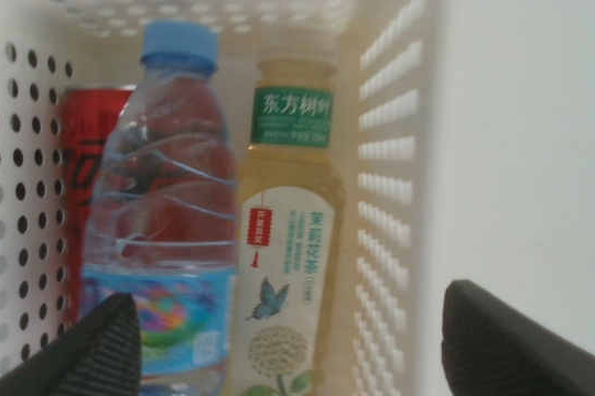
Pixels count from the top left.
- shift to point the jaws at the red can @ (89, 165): 4 inches to the left and 0 inches up
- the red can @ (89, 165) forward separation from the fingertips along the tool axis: 5 inches
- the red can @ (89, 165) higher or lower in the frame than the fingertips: higher
